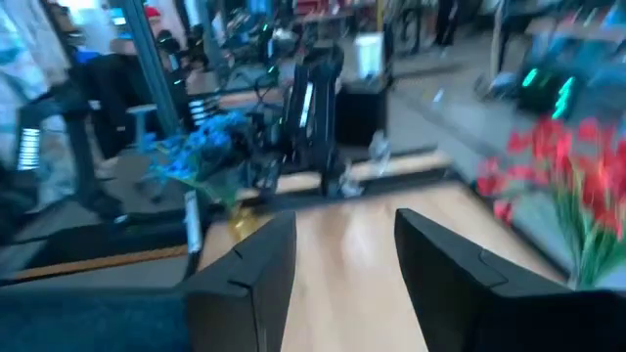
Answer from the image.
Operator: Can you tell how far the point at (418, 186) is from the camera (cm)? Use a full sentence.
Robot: From where the picture was taken, the point at (418, 186) is about 92.7 cm away.
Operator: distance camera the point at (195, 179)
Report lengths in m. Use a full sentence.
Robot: Relative to the camera, the point at (195, 179) sits at a depth of 0.643 m.
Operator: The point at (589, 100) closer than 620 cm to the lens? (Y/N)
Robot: Y
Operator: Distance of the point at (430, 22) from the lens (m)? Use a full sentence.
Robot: Relative to the camera, the point at (430, 22) sits at a depth of 4.456 m.
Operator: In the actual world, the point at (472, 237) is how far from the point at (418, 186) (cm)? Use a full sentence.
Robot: The vector from the point at (472, 237) to the point at (418, 186) has a length of 24.4 cm.
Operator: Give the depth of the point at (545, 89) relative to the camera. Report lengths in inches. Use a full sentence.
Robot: From the viewpoint of this photo, the point at (545, 89) is 124.1 in away.
